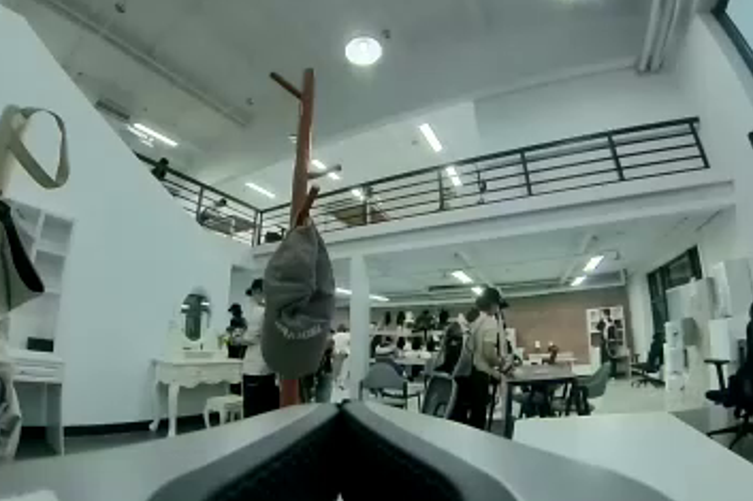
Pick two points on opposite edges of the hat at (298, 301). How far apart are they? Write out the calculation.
Actual size ≈ 12.5 cm
Endpoints: (265, 299), (334, 304)
Size in the image = √((334 − 265)² + (304 − 299)²) = 69 px
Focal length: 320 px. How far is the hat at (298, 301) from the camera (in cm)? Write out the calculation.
Distance from the camera = focal length × actual size ÷ size in the image = 320 × 12.5 ÷ 69 = 58.0 cm
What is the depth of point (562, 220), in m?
3.53
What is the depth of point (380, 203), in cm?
512.9
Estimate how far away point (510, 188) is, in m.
4.11
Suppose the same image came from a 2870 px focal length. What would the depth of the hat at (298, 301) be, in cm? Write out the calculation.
Distance from the camera = focal length × actual size ÷ size in the image = 2870 × 12.5 ÷ 69 = 519.9 cm
